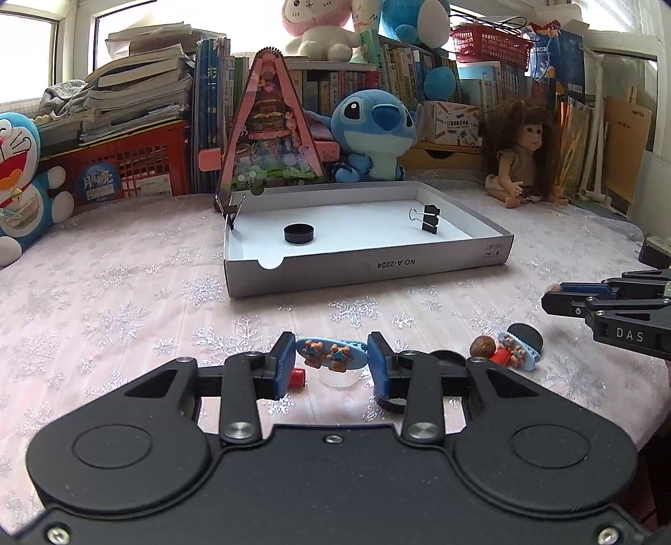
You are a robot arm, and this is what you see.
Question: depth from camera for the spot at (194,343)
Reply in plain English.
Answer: The spot at (194,343) lies at roughly 8.0 in from the camera.

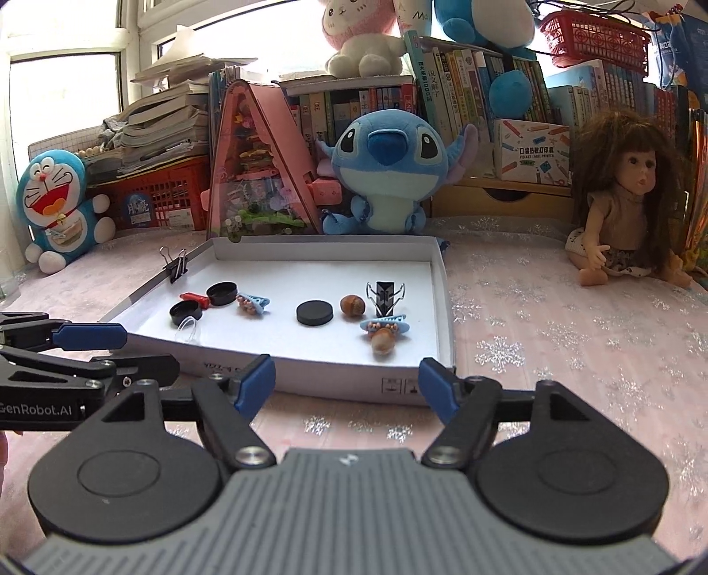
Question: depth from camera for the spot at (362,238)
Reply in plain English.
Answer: The spot at (362,238) lies at roughly 15.5 in from the camera.

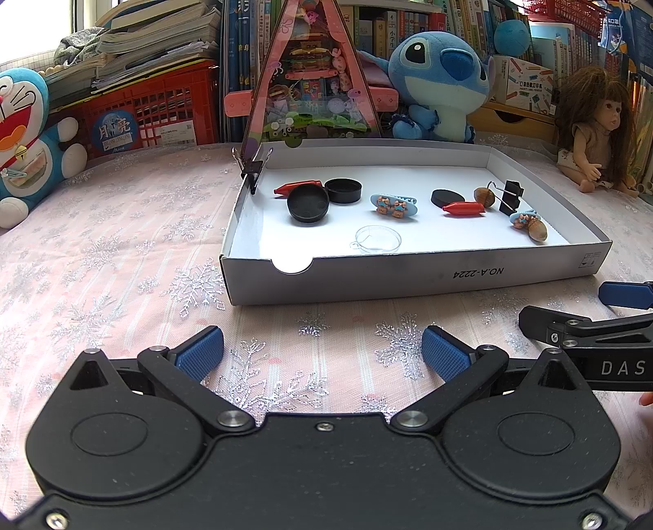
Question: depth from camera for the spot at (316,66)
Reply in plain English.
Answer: The spot at (316,66) lies at roughly 12.5 in from the camera.

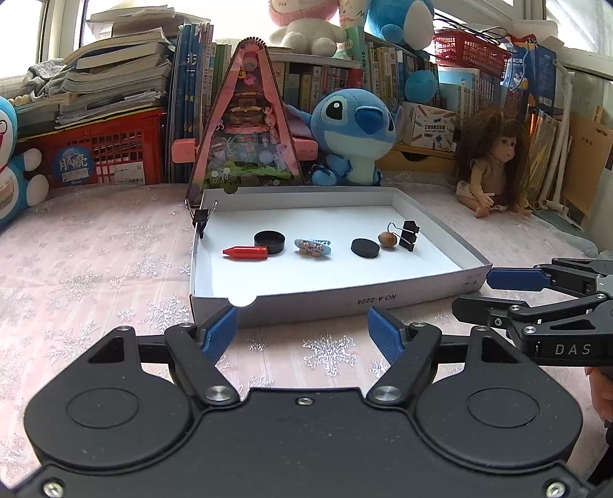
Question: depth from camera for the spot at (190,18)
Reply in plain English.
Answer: The spot at (190,18) lies at roughly 14.9 in from the camera.

